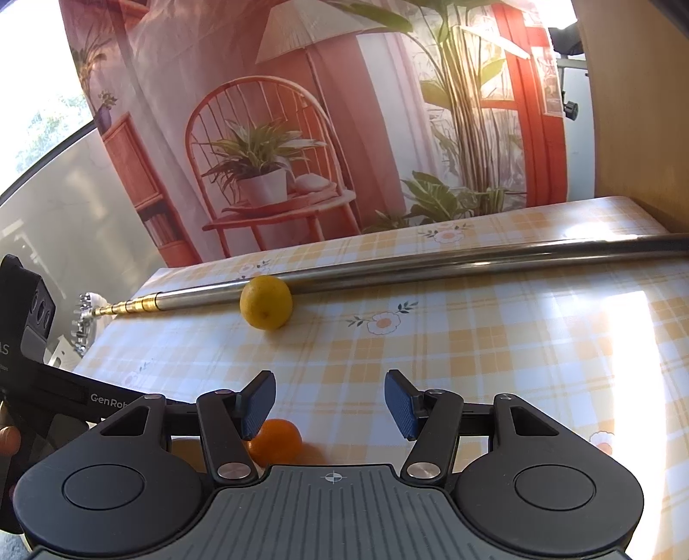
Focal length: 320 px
1. how about the surface at [254, 158], is it farther than 150 centimetres from the camera
Reply YES or NO.
NO
2. If you measured straight from the orange-and-white checked vinyl tablecloth at [495, 345] to the surface at [418, 145] with a ruler, what would you get? No need to be exact. Spell it out.
fifty-one centimetres
3. does the surface at [381, 502] sit further than 12 centimetres away from the lens
Reply YES or NO.
NO
4. how far is it the surface at [254, 158] to the surface at [352, 383]
No need to be exact. Spell it out.
sixty-five centimetres
5. Does the orange-and-white checked vinyl tablecloth at [495, 345] lie farther from the camera than the surface at [418, 145]? Reply YES or NO.
NO
6. what is distance between the surface at [432, 352] and the surface at [287, 134]
No need to be exact. Spell it out.
sixty-one centimetres
7. Which one is more distant from the lens: the surface at [352, 383] or the surface at [458, 145]?
the surface at [458, 145]
